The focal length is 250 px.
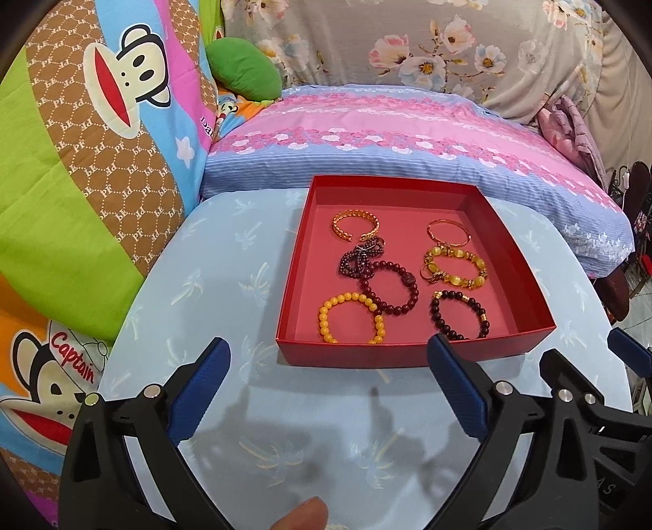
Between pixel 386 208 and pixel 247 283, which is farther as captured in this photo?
pixel 386 208

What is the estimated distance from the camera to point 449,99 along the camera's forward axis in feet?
2.622

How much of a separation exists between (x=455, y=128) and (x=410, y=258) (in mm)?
550

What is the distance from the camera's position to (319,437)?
157 millimetres

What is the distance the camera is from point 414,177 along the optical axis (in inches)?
15.96

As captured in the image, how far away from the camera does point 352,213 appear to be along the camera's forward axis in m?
0.331

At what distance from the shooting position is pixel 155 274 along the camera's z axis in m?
0.276

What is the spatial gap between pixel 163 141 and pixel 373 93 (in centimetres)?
84.2

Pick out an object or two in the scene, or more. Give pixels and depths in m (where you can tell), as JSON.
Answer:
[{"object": "thin gold bangle", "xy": [449, 233]}, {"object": "tangled dark purple bead strand", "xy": [362, 257]}, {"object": "black bead bracelet", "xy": [460, 314]}, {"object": "gold open cuff", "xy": [355, 226], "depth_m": 0.319}, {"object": "round table", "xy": [227, 252], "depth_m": 0.298}, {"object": "yellow bead bracelet", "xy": [351, 318]}]

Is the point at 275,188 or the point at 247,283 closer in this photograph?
the point at 247,283

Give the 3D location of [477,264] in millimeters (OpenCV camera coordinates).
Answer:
(181, -1, 260)

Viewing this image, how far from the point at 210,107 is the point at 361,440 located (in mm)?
661

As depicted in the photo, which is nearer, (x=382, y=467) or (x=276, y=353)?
(x=382, y=467)

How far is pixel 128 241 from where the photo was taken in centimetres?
25.0

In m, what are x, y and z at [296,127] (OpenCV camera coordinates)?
(-0.069, -0.318, 0.516)

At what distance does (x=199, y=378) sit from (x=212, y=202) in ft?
1.239

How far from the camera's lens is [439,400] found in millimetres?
169

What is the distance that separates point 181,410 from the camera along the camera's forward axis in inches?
2.49
